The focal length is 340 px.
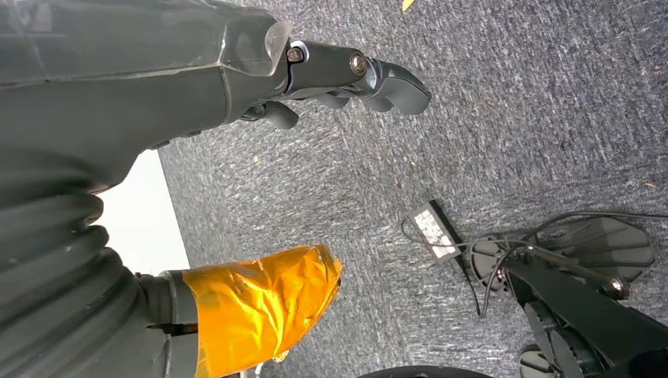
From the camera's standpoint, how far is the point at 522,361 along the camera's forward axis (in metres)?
0.551

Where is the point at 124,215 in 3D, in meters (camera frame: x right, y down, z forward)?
(-0.657, 0.074, 1.060)

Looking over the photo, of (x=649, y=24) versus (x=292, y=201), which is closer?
(x=649, y=24)

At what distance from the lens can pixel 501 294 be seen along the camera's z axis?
56.8 cm

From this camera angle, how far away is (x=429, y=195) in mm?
629

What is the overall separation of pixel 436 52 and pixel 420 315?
49.4cm

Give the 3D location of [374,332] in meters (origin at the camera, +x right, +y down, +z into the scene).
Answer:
(0.090, 0.312, 0.752)

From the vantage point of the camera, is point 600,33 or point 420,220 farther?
point 420,220

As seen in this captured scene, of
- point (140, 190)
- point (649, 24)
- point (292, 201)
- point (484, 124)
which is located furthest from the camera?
point (140, 190)

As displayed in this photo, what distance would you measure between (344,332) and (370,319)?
0.309 ft

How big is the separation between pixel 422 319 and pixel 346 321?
0.199 meters

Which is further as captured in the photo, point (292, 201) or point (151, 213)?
point (151, 213)

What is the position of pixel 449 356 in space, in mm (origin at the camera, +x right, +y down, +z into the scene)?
(220, 315, 648)

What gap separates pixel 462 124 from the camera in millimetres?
577

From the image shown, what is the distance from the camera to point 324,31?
28.71 inches

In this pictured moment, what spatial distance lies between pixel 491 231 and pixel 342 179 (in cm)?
31.7

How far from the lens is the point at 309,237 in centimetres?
82.8

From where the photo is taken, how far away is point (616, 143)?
0.453 meters

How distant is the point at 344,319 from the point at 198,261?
0.607 meters

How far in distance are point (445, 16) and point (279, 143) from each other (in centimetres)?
46.1

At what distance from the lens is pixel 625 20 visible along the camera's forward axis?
43.5 cm

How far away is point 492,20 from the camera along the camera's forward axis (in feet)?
1.733

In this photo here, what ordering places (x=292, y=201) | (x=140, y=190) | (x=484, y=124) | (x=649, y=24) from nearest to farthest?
(x=649, y=24) → (x=484, y=124) → (x=292, y=201) → (x=140, y=190)
